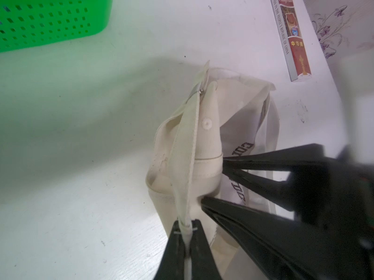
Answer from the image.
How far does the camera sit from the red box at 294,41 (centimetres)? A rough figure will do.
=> 33 centimetres
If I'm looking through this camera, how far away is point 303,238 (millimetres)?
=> 82 millimetres
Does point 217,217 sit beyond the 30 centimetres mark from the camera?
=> no
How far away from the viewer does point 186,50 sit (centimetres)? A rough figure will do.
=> 25 centimetres
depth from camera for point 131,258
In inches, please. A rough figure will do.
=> 7 inches
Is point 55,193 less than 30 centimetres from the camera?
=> yes
